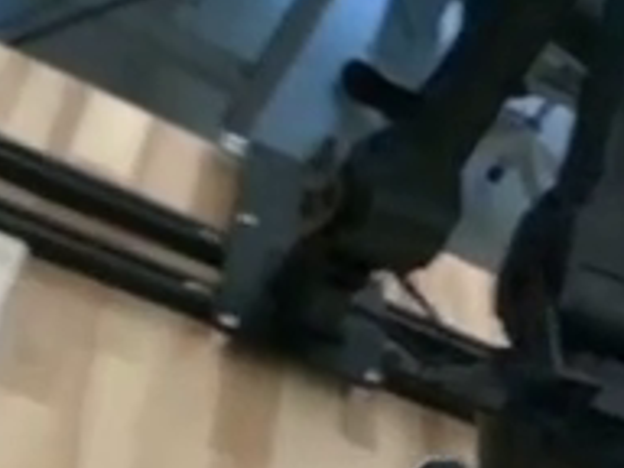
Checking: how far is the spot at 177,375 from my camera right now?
697mm
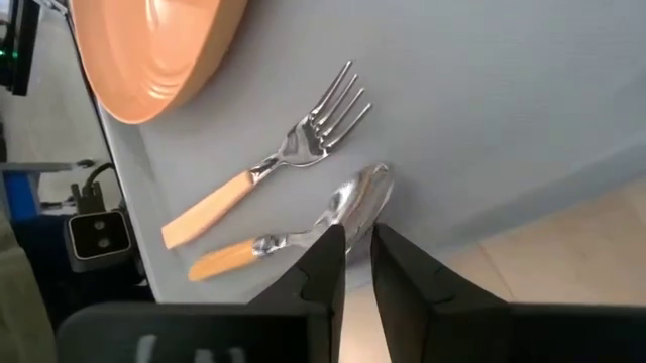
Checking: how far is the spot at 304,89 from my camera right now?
171mm
